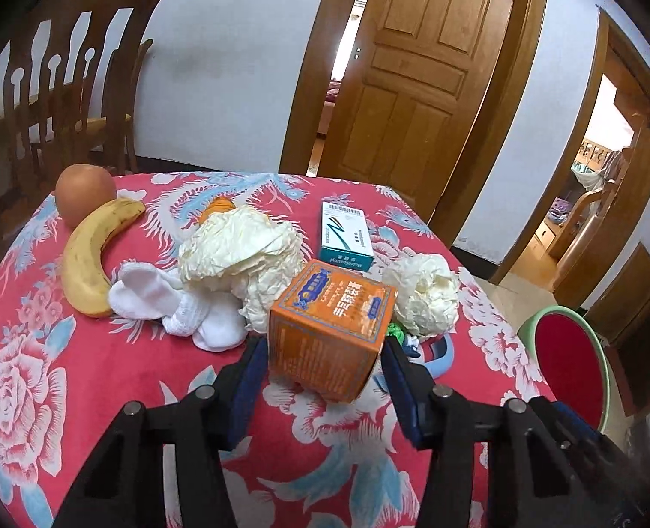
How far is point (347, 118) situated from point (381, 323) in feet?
5.23

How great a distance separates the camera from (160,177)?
0.30m

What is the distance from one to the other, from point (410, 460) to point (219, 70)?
1.49 m

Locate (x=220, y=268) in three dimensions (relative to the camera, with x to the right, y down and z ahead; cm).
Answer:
(-4.4, 0.2, 10.5)

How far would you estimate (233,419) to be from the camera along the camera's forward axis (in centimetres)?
6.5

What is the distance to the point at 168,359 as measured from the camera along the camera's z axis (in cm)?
13.1

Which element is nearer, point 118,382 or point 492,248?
point 118,382

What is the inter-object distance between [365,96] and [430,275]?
1504 mm

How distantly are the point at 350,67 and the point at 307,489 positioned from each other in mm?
1703

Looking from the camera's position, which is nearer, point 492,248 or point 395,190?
point 492,248

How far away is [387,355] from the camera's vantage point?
0.340 feet

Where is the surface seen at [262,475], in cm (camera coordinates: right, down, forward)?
(-3.2, 10.6, 9.8)

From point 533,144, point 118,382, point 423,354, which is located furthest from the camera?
point 533,144

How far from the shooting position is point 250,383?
8.7 centimetres

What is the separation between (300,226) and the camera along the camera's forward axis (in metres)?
0.27

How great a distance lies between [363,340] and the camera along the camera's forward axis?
0.309 ft

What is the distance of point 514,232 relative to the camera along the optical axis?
117.4cm

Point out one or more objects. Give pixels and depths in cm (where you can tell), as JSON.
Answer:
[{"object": "table", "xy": [94, 376]}, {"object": "crumpled paper wad", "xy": [240, 256], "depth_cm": 10.6}, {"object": "orange box", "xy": [330, 329], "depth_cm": 9.6}]
